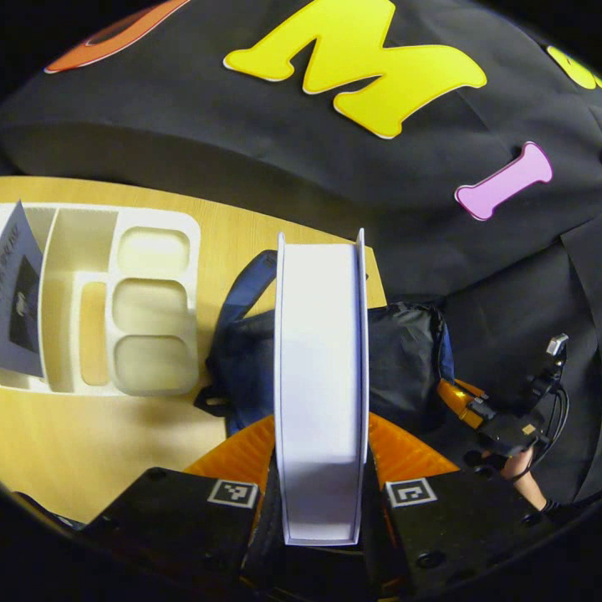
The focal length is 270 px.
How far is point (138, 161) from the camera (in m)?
0.321
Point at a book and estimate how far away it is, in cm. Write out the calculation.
Pixel: (320, 302)
Edge pixels: (274, 387), (368, 387)
Apparent size = 368 - 274 = 94 px
Actual size ≈ 3.8 cm
Depth = focal length × actual size / apparent size = 270 × 3.8 / 94 = 10.9 cm
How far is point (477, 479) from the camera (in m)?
0.060
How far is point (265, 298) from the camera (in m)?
0.528
